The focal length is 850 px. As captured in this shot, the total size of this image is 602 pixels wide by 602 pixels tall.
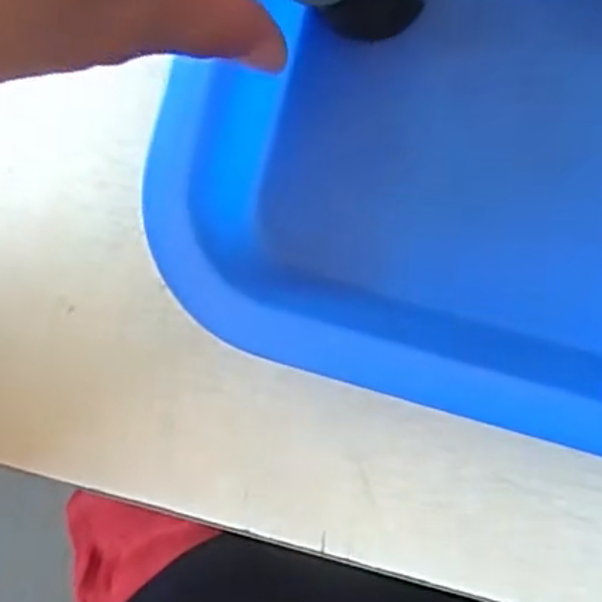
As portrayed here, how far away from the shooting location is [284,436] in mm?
269

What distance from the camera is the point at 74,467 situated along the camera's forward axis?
0.924 feet

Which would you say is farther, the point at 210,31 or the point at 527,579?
the point at 527,579

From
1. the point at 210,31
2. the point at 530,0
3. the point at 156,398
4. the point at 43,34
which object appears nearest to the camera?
the point at 43,34

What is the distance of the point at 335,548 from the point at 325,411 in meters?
0.043

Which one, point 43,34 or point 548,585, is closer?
point 43,34

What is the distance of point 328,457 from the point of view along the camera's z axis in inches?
10.47

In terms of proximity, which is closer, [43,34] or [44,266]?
[43,34]

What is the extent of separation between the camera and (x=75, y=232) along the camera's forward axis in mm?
273

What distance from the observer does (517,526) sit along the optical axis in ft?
0.837

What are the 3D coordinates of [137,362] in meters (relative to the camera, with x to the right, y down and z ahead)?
(-0.052, 0.020, 0.275)

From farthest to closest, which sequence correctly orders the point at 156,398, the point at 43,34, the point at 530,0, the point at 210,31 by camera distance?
the point at 156,398, the point at 530,0, the point at 210,31, the point at 43,34

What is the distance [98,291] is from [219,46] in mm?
99

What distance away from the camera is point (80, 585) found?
45.6cm

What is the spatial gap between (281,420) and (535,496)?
8.1cm

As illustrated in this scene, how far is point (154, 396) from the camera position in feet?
0.902

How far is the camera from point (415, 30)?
25.5 cm

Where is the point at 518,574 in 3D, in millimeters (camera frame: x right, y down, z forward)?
(66, 83, 256)

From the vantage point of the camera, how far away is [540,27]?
0.251 m

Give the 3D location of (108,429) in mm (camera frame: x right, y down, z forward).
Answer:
(-61, 41, 279)

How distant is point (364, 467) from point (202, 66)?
0.128 m

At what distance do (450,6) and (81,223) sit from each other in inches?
5.19
